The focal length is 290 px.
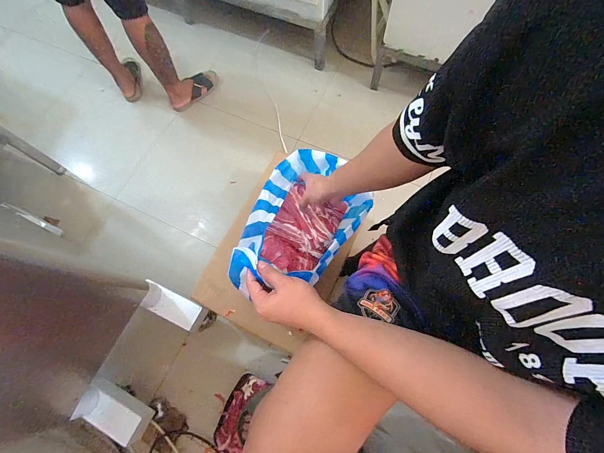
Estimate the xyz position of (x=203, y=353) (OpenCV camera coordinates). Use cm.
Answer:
(-35.7, 46.1, 106.0)

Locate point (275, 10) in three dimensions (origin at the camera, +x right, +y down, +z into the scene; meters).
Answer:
(-0.116, -0.945, 1.279)

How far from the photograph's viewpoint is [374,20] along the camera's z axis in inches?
51.21

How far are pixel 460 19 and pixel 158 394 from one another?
1.661m

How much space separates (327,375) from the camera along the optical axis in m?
0.389

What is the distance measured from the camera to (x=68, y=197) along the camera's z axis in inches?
49.86

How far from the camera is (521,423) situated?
0.893ft

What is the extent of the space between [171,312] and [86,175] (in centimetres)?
83.5

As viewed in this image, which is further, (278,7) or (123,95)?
(123,95)

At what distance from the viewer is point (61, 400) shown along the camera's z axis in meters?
0.810

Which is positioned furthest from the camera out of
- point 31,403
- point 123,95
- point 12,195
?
point 123,95

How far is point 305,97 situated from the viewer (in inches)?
56.28

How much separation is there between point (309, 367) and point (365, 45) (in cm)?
150.1

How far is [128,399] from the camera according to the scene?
2.904ft

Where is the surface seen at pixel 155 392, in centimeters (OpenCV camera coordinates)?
(-50.8, 57.5, 101.5)

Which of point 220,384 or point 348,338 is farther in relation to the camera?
point 220,384

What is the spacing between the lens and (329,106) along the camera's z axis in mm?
1435

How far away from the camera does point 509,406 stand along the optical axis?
281mm

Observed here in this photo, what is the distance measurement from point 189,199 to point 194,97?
20.49 inches

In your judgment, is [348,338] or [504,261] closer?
[504,261]

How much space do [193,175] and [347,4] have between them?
3.242 feet

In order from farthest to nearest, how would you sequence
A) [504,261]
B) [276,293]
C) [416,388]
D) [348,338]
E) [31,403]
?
[31,403] > [276,293] > [348,338] > [416,388] > [504,261]

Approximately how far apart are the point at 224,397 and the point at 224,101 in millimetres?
1264
